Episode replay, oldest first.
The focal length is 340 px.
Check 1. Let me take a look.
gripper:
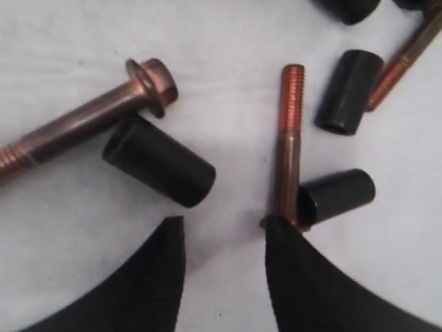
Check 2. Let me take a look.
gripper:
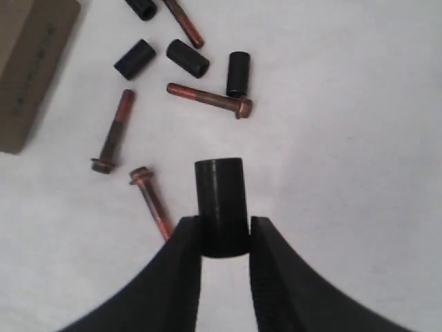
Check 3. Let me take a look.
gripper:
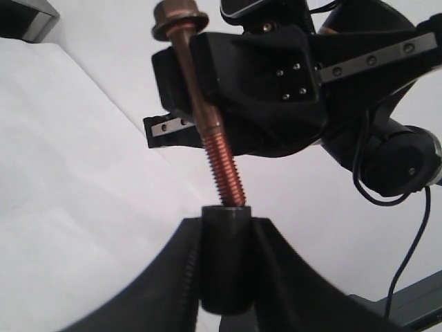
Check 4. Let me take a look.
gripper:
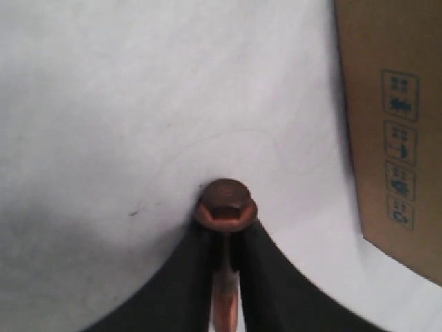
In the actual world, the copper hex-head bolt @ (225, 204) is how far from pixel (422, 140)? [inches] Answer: 3.1 in
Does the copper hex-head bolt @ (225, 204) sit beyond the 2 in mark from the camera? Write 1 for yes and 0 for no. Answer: 1
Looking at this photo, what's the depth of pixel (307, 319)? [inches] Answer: 2.4 in
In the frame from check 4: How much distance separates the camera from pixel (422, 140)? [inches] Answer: 4.9 in
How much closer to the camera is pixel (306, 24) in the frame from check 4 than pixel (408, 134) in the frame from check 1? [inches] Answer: 2.7 in
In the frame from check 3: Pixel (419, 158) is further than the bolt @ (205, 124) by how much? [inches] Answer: 5.7 in
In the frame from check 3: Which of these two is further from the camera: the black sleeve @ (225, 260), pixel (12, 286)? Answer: pixel (12, 286)
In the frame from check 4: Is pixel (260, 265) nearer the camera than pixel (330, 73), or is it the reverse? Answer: pixel (260, 265)
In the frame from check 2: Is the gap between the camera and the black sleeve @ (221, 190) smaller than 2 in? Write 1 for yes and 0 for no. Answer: 0
